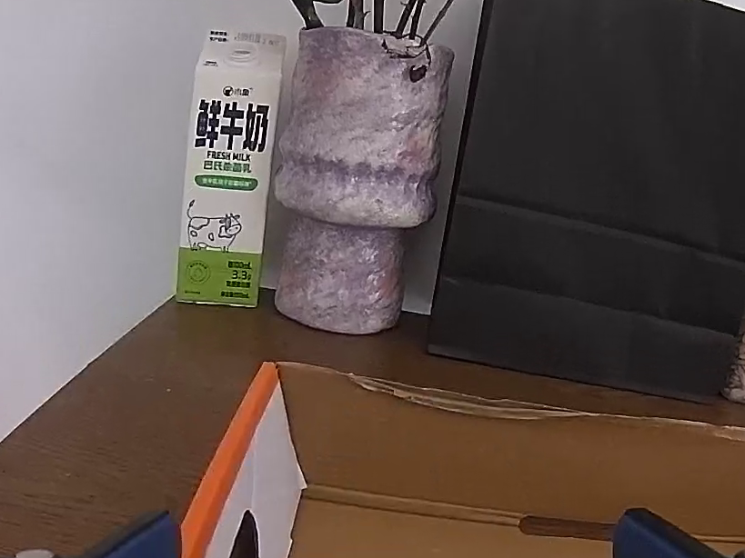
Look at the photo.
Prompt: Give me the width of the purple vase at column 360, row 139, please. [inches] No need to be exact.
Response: 5 in or so.

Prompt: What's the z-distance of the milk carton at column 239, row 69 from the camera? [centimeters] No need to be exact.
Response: It's about 50 cm away.

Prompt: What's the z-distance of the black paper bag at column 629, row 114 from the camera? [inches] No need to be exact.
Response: The camera is 19 in from the black paper bag at column 629, row 114.

